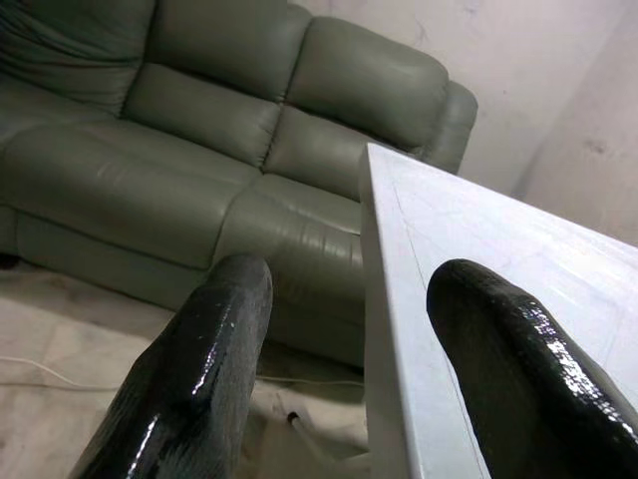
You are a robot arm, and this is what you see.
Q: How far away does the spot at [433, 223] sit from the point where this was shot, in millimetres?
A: The depth is 500mm.
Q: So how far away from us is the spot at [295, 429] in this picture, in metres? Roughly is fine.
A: Looks like 0.97m.
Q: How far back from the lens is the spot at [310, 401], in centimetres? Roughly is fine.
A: Roughly 106cm.
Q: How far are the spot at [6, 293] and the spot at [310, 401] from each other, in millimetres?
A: approx 814mm
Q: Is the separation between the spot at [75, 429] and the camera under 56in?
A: Yep
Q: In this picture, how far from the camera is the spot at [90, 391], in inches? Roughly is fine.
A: That's 35in.
